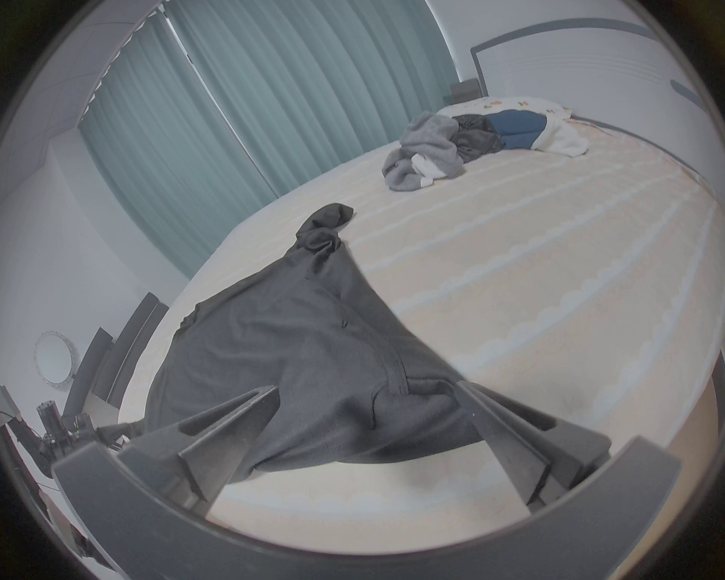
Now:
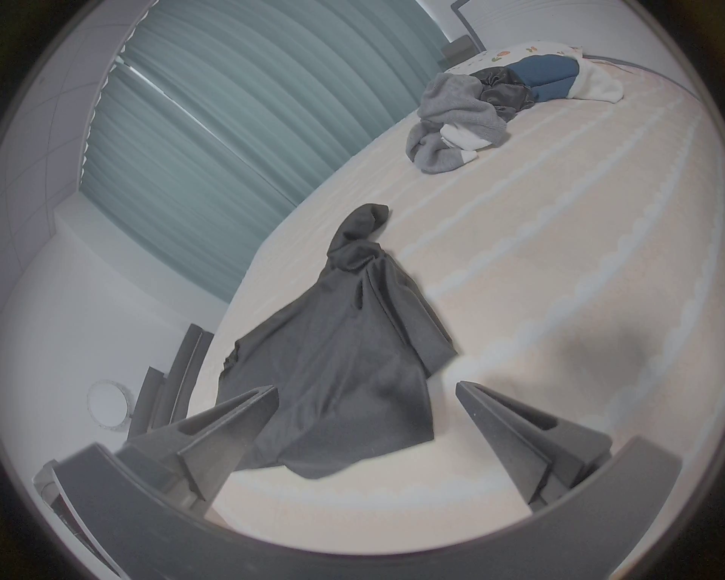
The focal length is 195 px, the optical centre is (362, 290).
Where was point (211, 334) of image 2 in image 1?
[166, 307]
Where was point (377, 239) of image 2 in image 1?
[338, 231]
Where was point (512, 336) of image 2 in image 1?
[411, 299]
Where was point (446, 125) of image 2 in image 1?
[417, 154]
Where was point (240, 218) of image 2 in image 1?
[221, 196]
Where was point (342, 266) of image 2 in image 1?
[306, 245]
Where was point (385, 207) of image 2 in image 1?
[351, 209]
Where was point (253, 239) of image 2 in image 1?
[229, 220]
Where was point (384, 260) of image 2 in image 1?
[339, 245]
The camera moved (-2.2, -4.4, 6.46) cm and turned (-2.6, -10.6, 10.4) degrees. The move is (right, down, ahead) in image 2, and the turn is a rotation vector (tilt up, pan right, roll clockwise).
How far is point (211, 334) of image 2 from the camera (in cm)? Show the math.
In image 1: (166, 307)
Lens distortion: too large to triangulate
Depth ≈ 188.3 cm
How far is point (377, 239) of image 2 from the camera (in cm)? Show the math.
In image 1: (338, 231)
Lens distortion: small
Without the rotation = (338, 231) rotated by (2.6, 10.6, -10.4) degrees = (363, 224)
Parallax in y = 224 - 239 = -15 px
Pixels from centre = 224 - 290 = -66 px
Depth = (focal length * move down - pixels from centre * move ahead) / parallax = (195 * (-4.4) - (-66) * 6.46) / (-15) = (-858 - (-426.36)) / (-15) = -431.64 / (-15) = 28.8 cm
